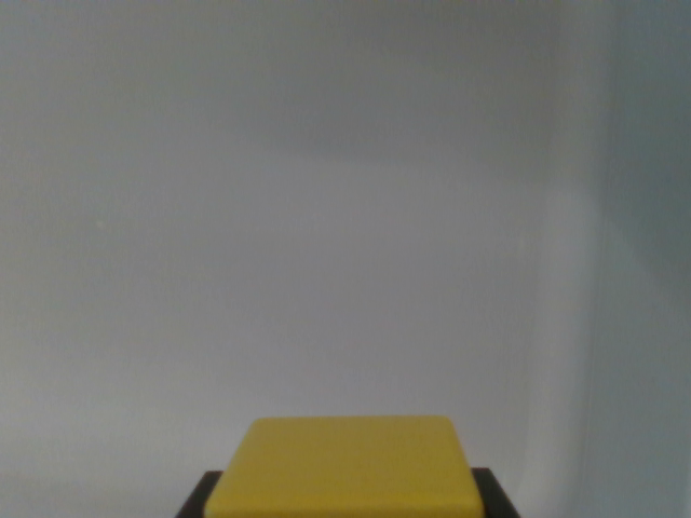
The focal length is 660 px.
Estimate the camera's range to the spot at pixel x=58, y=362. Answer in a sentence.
The scene depth at the spot at pixel x=58, y=362 is 14.6 inches.
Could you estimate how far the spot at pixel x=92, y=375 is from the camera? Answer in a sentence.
In this image, the depth of the spot at pixel x=92, y=375 is roughly 14.6 inches.
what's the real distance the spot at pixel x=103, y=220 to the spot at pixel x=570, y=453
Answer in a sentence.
Taking depth into account, the spot at pixel x=103, y=220 and the spot at pixel x=570, y=453 are 11.2 inches apart.
